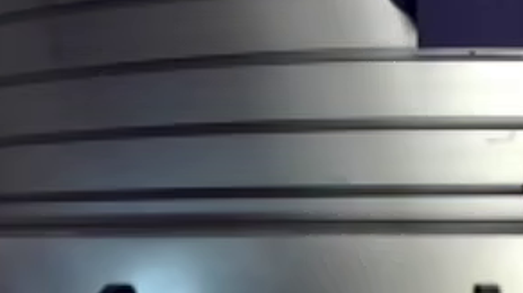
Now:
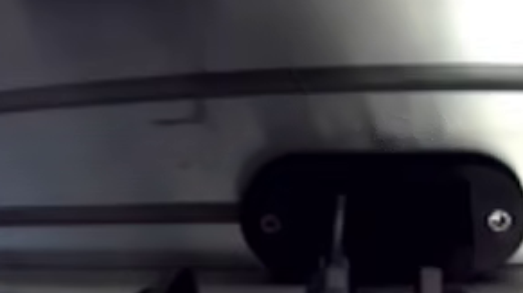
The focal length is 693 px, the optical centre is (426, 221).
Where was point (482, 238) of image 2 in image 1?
out of view
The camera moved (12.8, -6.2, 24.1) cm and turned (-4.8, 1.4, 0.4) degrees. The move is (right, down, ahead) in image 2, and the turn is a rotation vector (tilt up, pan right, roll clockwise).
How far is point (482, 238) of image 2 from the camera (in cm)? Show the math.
Match in image 1: out of view, so can't triangulate
Estimated depth ≈ 24.3 cm
